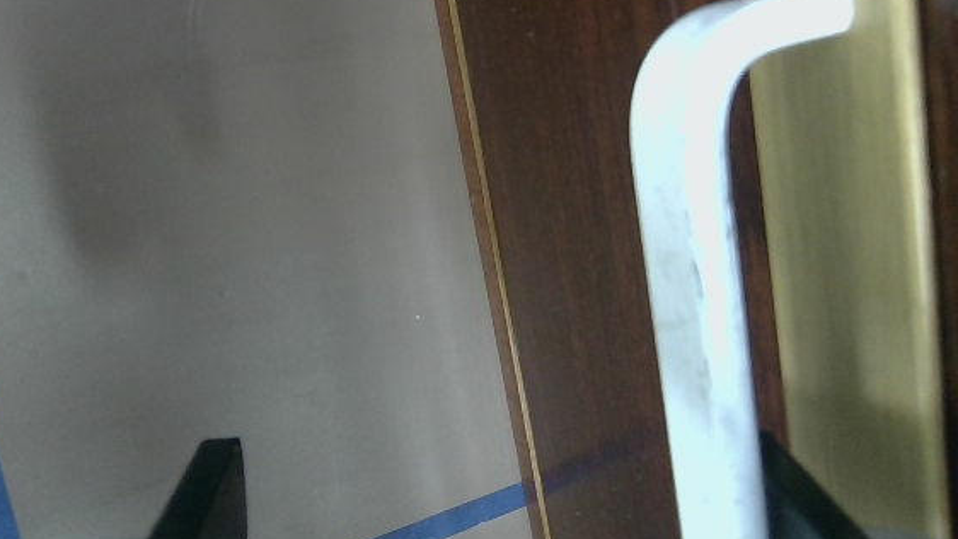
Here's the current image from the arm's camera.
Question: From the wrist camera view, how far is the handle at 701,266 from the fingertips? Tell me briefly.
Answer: Distance is 7.0 cm.

